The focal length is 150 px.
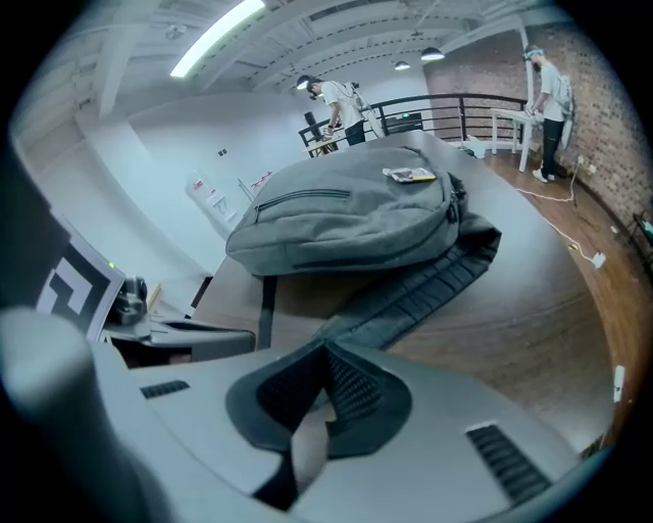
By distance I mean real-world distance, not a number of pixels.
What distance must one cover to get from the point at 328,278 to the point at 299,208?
4.54 inches

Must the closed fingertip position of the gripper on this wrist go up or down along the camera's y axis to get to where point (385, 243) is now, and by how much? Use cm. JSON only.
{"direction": "up", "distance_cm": 7.1}

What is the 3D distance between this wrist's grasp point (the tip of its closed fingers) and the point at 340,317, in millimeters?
86

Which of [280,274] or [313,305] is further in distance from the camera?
[280,274]

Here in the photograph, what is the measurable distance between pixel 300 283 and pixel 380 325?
14.8cm

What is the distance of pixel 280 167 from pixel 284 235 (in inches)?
159.33

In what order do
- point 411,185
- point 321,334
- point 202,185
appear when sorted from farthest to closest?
point 202,185 > point 411,185 > point 321,334

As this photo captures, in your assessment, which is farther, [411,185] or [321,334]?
[411,185]

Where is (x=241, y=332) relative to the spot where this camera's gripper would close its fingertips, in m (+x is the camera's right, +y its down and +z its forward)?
(-0.083, 0.023, 0.035)

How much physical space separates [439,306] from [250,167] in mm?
3636

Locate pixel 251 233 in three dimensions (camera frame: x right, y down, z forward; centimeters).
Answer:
(-13.0, -4.6, 24.8)

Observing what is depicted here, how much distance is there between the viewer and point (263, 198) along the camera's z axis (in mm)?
271

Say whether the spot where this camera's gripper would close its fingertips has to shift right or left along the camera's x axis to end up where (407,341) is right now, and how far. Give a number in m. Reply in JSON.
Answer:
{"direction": "right", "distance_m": 0.096}

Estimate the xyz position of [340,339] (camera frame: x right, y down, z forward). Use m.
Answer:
(0.016, 0.093, 0.168)

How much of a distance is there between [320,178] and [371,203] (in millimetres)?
96

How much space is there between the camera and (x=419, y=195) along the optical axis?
0.187 m

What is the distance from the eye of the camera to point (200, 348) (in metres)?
0.085

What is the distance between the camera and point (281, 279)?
285mm

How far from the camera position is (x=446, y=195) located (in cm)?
15.6

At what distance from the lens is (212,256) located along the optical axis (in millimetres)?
1952

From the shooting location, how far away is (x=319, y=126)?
2377 mm

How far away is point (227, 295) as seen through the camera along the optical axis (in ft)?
1.072

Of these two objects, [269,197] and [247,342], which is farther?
[269,197]

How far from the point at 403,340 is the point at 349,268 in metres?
0.108

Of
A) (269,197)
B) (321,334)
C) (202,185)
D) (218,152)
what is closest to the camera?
(321,334)

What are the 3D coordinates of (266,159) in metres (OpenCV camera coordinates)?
(-1.374, -2.310, 3.032)

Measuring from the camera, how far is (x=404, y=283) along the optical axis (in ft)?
0.597
